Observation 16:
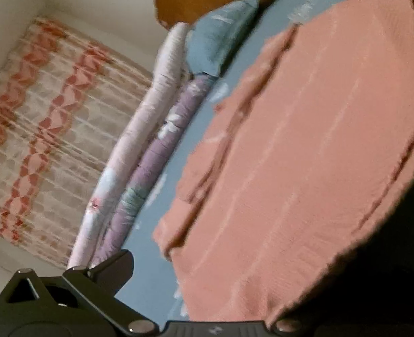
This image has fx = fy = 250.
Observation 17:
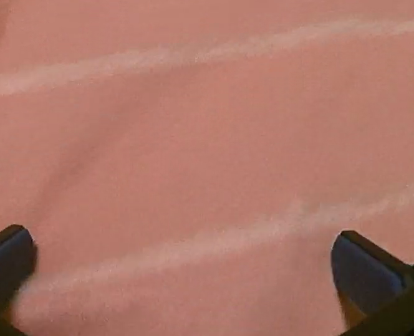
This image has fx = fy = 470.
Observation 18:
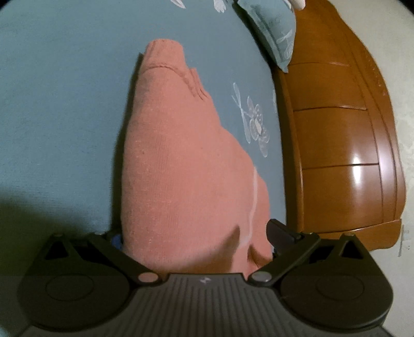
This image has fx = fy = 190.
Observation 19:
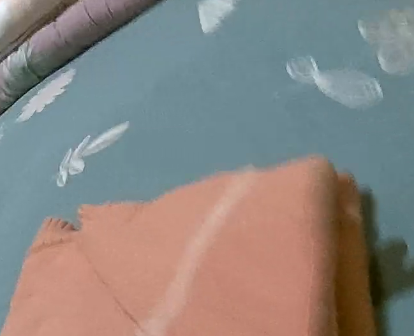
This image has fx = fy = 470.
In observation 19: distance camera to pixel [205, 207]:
0.269m
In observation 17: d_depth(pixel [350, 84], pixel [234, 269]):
0.050m
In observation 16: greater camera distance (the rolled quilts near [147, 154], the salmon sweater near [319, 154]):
the rolled quilts
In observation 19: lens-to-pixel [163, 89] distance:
0.542m
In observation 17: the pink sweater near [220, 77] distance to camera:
0.186m
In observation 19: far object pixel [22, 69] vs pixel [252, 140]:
pixel [22, 69]
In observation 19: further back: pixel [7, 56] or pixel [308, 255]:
pixel [7, 56]
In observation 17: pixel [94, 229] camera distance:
0.146m
